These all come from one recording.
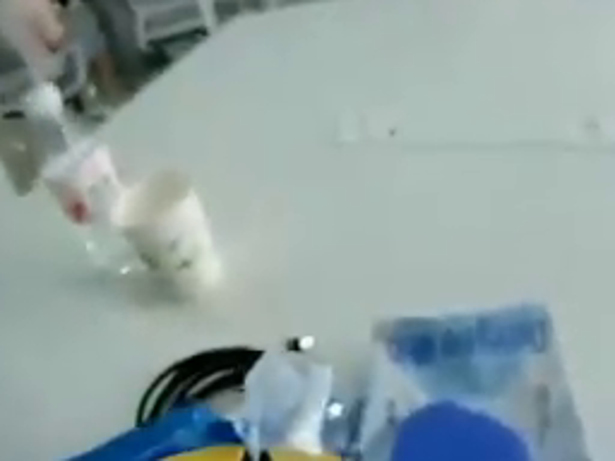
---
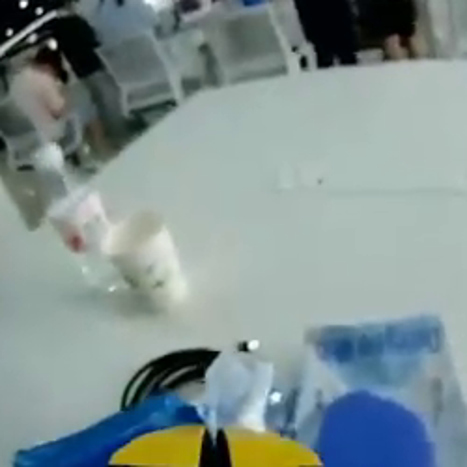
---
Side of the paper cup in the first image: left.
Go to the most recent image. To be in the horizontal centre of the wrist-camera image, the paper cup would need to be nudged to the right.
